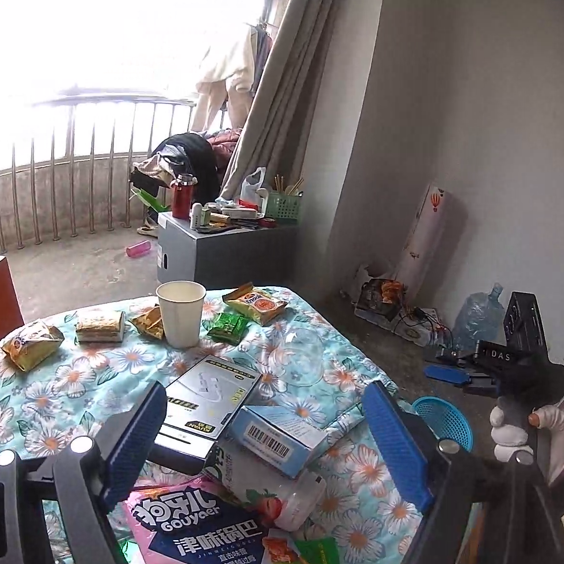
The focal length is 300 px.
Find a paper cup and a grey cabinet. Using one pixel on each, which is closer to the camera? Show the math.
Paper cup: at (180, 320), depth ≈ 40.0 cm
Grey cabinet: at (222, 247), depth ≈ 112.9 cm
Depths: 40.0 < 112.9
Answer: paper cup
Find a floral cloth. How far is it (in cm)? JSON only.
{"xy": [80, 380], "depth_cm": 32.8}
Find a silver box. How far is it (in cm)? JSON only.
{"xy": [209, 395], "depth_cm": 28.6}
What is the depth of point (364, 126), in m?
1.11
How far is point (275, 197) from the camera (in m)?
1.27
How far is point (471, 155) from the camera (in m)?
1.16
